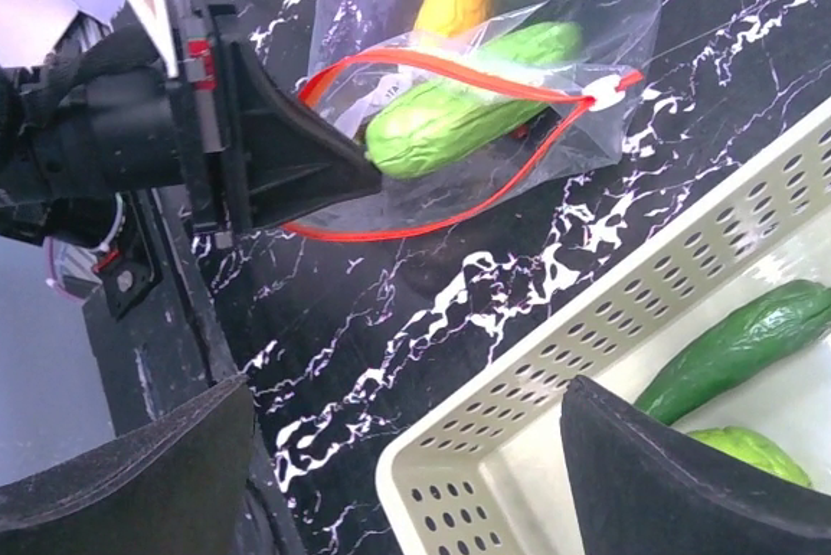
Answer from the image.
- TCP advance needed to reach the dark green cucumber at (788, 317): 80 millimeters
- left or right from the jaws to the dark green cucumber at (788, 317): right
